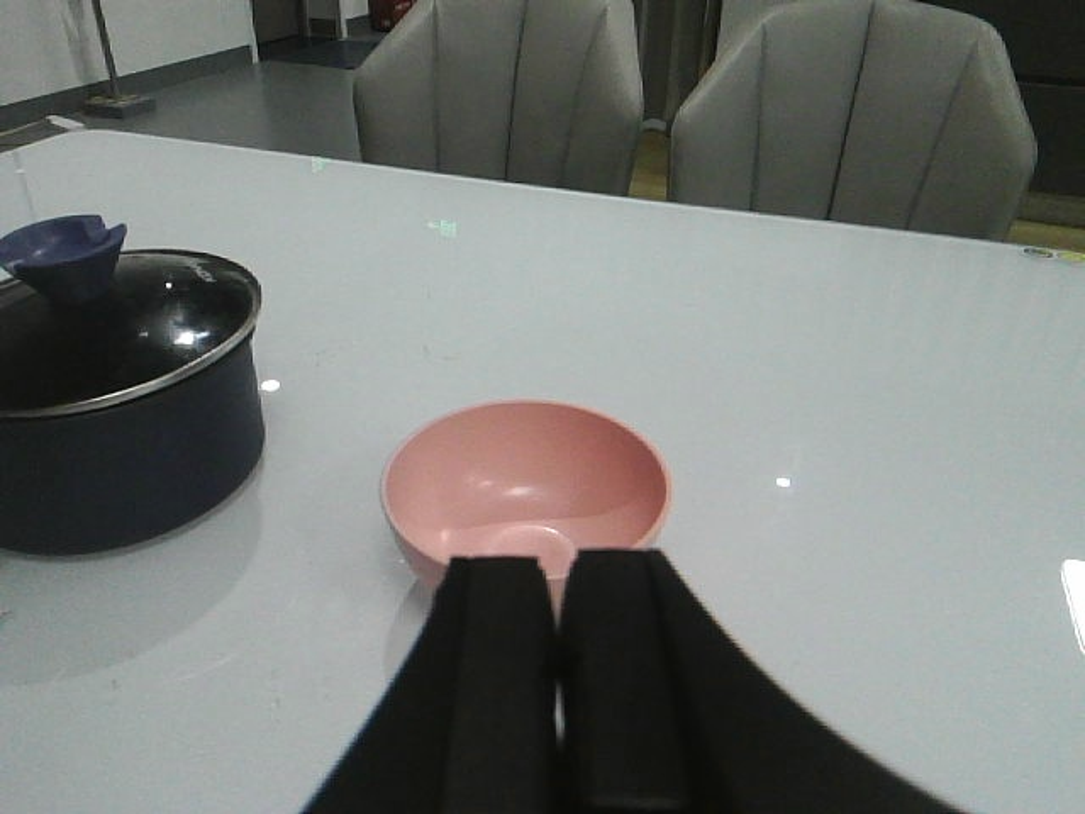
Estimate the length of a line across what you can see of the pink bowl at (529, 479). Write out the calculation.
Real size ~ 13.2 cm
Opposite edges: (382, 490), (668, 498)
Apparent size = sqrt((668 - 382)**2 + (498 - 490)**2) = 286 px
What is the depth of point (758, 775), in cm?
6.9
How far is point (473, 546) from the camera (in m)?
0.419
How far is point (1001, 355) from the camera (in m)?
0.619
